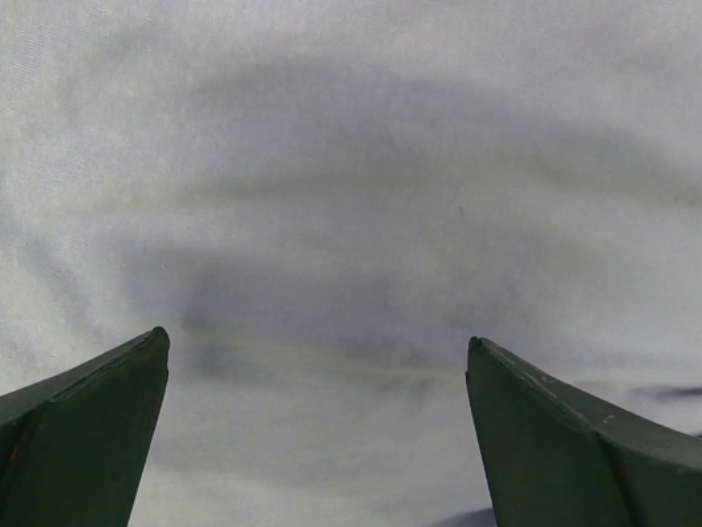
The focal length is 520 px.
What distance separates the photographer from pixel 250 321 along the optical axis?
0.17 metres

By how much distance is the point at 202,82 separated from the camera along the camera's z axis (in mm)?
144

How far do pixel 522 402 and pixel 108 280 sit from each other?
0.410ft

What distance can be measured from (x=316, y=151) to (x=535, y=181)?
0.07 metres

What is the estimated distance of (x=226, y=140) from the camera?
0.15m

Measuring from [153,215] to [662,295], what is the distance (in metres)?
0.18

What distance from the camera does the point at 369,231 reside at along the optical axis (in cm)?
16.6

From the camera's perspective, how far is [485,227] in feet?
0.56

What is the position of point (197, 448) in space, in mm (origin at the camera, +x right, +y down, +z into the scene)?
(-56, 67, 185)

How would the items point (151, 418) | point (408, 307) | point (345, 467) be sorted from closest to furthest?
point (151, 418) → point (408, 307) → point (345, 467)

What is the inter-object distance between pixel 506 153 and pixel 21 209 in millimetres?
146

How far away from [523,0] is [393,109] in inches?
1.84

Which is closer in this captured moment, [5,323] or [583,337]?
[5,323]

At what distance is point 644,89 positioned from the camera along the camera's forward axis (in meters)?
0.16

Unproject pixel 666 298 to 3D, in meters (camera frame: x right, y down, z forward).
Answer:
(0.116, 0.013, 0.191)

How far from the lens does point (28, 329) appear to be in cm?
16.0

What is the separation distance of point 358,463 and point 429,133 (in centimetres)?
12.5

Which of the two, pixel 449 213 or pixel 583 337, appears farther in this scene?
pixel 583 337

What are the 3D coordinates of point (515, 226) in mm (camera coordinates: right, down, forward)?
(54, -12, 173)

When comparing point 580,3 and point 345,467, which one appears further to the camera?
point 345,467

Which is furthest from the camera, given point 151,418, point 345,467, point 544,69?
point 345,467

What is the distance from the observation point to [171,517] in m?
0.19

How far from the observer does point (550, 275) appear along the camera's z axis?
181mm
